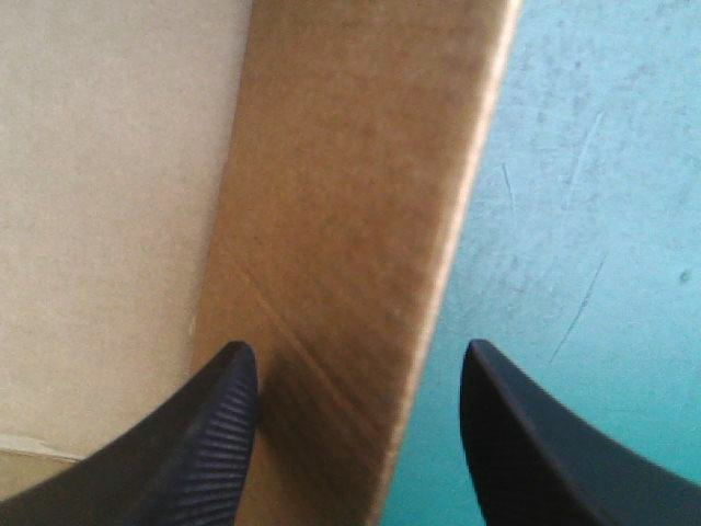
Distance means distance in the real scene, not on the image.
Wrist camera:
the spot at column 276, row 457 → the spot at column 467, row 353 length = 50 millimetres
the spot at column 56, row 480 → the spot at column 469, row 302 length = 150 millimetres
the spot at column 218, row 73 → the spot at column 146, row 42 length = 23 millimetres
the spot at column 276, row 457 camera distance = 125 millimetres
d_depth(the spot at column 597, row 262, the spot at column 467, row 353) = 81 millimetres
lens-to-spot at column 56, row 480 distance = 69 millimetres
